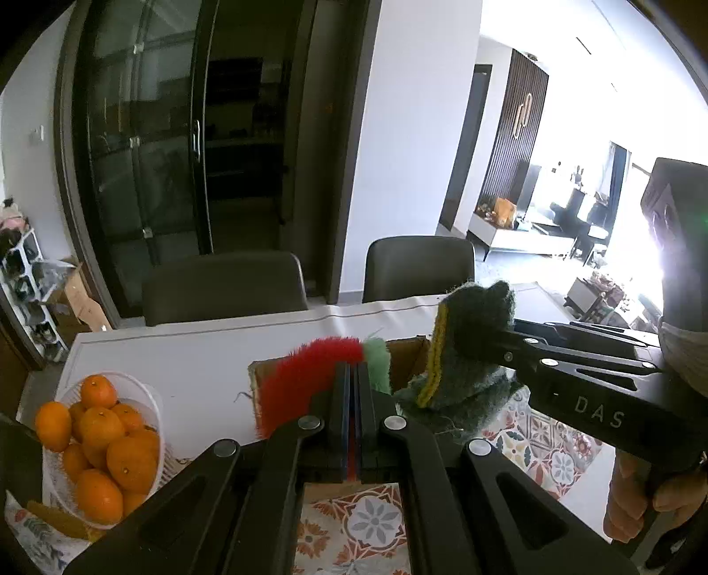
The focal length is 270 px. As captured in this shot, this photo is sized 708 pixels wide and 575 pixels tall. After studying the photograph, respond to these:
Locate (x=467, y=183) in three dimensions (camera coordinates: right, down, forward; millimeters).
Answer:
(1286, -1301, 2619)

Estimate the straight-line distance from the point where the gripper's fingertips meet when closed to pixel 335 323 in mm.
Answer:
440

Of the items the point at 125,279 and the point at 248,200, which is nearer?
the point at 125,279

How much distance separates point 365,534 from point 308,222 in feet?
5.129

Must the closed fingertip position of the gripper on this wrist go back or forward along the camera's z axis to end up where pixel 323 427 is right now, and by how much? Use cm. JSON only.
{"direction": "back", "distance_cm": 5.2}

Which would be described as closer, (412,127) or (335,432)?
(335,432)

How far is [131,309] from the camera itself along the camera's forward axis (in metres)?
1.345

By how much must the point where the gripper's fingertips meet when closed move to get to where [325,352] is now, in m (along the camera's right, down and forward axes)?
(-0.012, -0.009, 0.002)

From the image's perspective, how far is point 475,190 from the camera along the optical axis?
2512 millimetres

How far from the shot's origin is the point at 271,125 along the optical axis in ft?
8.343

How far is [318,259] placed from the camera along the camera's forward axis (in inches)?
69.84

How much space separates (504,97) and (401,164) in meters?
1.841

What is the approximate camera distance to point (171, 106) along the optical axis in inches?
30.97

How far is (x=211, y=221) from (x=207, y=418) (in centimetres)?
257.8

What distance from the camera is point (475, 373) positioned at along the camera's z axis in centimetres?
13.7

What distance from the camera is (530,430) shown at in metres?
0.401

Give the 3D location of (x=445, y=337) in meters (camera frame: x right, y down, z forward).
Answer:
(0.051, 0.020, 0.141)

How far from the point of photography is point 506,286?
4.96 inches

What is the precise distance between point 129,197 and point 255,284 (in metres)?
1.144

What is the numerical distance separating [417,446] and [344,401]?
0.033 meters

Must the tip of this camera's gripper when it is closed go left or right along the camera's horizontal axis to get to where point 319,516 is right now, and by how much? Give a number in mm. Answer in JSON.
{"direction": "left", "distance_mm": 41}

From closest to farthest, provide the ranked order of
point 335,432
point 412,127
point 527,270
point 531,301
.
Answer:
point 335,432, point 531,301, point 412,127, point 527,270

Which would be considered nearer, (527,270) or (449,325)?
(449,325)

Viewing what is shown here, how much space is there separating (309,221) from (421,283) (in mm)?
1063

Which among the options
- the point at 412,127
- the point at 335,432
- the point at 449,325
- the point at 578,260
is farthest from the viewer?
the point at 578,260

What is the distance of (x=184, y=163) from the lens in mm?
998

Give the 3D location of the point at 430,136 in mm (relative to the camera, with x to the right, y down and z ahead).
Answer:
(420, -867, 1199)
